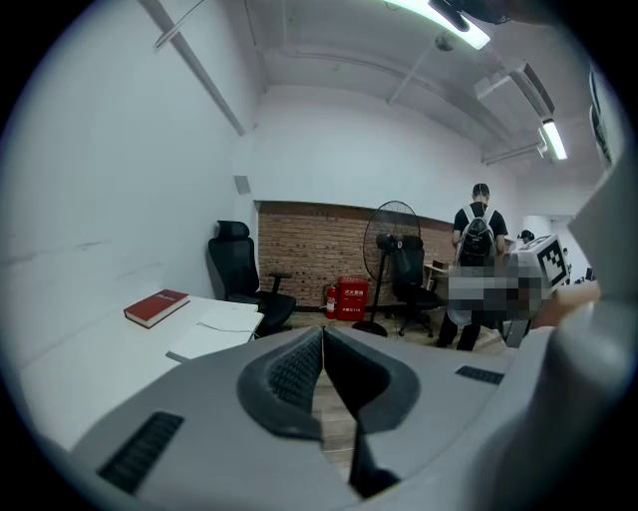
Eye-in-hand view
If I'm looking through this camera, how far away is the surface at (216,261)? Tell me briefly.
Estimated at 103 centimetres.
The surface at (395,332) — depth? Tell me briefly.
Estimated at 158 centimetres.
Locate a notebook with one point.
(217,330)
